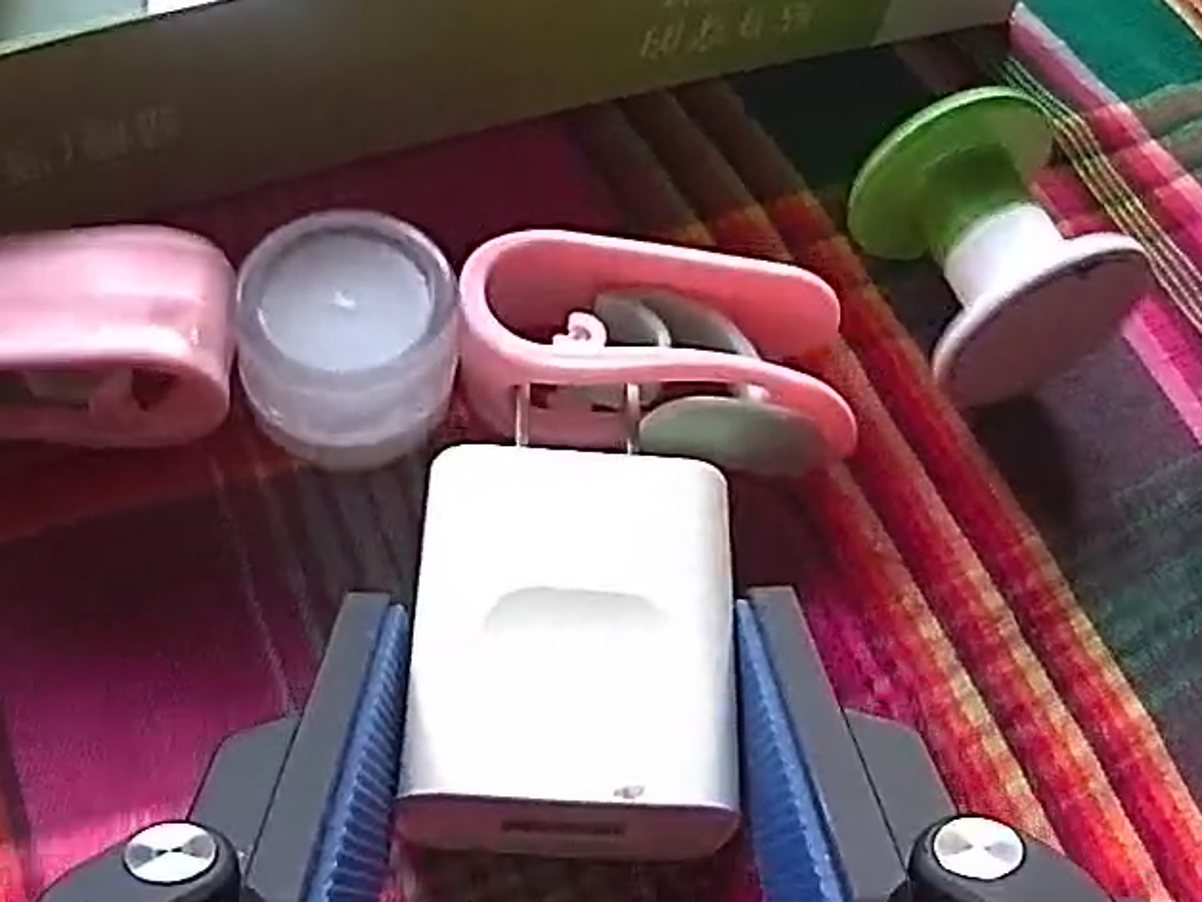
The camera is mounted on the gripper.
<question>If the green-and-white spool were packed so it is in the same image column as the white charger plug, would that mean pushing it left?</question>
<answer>yes</answer>
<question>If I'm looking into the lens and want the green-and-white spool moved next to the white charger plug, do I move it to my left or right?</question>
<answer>right</answer>
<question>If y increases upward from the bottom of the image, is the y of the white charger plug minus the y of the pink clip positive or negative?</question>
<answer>negative</answer>
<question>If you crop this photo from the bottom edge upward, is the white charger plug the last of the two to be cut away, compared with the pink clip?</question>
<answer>no</answer>
